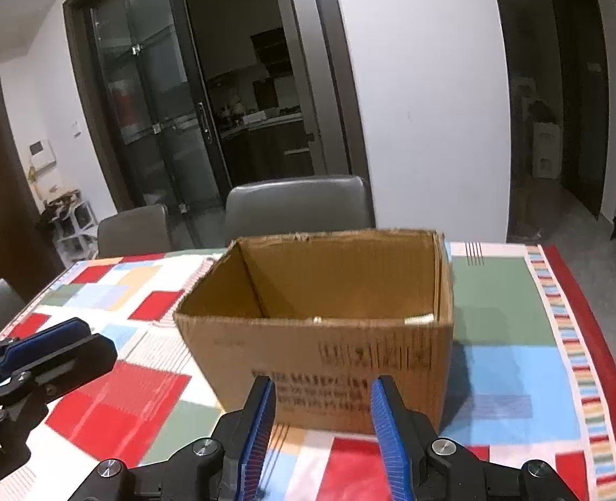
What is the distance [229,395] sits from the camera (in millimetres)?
310

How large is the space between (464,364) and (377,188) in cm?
110.7

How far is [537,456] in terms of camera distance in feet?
0.69

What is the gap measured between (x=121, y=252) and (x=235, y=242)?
29.44 inches

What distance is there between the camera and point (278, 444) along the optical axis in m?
0.30

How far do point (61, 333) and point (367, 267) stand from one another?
29.4cm

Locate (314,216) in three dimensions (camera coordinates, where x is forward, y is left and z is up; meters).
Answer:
(0.725, -0.015, 0.074)

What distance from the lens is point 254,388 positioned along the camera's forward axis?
105mm

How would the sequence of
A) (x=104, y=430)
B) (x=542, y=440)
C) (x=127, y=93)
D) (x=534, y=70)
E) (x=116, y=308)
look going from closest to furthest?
(x=542, y=440)
(x=104, y=430)
(x=116, y=308)
(x=127, y=93)
(x=534, y=70)

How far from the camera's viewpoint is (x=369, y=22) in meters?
1.02

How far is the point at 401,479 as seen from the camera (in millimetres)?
64

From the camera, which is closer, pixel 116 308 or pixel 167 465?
pixel 167 465

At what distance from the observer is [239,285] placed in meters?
0.39

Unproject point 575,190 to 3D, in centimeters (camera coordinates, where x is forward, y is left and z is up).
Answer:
(227.4, -242.0, 65.9)

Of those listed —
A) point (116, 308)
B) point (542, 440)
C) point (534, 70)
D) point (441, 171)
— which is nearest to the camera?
point (542, 440)

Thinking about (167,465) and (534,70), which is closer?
(167,465)

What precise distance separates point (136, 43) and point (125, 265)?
139.3 cm

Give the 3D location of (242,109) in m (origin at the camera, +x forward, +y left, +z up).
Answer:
(3.710, 0.793, 1.721)

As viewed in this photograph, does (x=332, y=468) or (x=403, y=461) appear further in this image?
(x=332, y=468)

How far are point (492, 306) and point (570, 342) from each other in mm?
128

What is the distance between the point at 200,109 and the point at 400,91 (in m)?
0.95

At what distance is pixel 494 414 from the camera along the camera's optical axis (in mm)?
268

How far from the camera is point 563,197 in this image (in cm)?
227.7
